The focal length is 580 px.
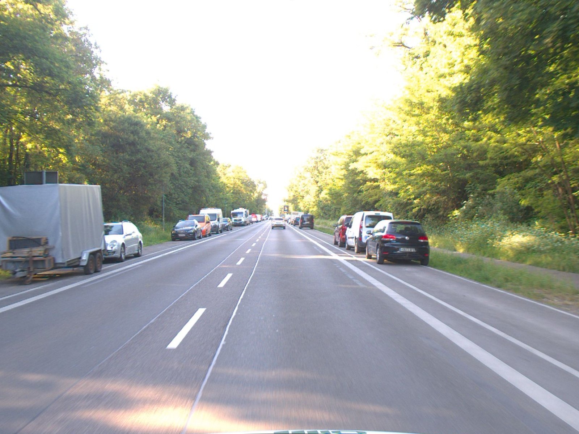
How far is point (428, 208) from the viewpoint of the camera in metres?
47.4

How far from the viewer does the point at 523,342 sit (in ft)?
23.5

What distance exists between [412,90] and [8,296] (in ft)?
100

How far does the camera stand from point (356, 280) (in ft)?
45.1

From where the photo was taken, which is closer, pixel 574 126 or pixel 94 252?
pixel 574 126

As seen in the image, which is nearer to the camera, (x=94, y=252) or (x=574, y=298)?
(x=574, y=298)

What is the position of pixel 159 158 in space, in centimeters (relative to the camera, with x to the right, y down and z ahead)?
(-1157, -497, 5185)

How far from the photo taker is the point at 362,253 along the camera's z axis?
24226mm

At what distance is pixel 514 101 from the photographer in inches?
683

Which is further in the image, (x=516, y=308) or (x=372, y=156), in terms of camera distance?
(x=372, y=156)

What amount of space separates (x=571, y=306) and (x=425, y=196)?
32666 millimetres

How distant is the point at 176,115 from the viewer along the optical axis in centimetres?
7521

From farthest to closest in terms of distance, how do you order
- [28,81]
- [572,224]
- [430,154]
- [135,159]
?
[135,159], [430,154], [572,224], [28,81]

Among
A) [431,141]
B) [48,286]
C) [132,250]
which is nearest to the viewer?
[48,286]

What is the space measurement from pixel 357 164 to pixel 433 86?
16925 millimetres

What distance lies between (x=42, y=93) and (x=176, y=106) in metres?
50.9

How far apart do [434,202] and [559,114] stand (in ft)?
92.4

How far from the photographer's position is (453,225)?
3404 centimetres

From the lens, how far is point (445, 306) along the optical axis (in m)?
10.1

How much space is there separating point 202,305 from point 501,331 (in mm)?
4828

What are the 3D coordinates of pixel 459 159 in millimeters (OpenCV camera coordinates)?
(10561, -3419, 36291)

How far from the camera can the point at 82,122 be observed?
27271 mm

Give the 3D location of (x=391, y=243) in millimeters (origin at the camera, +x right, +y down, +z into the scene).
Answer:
(3375, 833, 19445)
